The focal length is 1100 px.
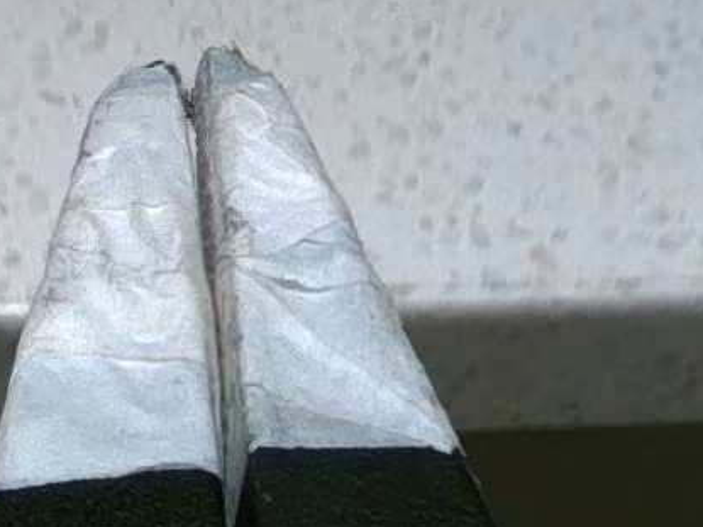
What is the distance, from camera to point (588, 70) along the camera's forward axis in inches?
8.62

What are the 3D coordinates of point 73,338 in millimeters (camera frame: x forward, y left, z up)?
(94, 24, -7)

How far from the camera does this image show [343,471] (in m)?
0.09

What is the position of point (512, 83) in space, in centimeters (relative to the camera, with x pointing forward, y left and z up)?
(21.4, -2.8, 3.4)

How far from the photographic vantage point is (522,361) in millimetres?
193

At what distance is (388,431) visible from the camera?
92mm

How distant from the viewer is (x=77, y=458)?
84mm

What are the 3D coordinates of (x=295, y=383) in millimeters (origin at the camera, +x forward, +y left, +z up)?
(94, 5, -10)

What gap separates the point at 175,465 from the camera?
0.09 metres

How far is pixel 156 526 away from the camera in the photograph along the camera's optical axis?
8.1 centimetres

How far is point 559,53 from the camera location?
22.1cm

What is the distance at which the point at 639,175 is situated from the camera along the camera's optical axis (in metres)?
0.20
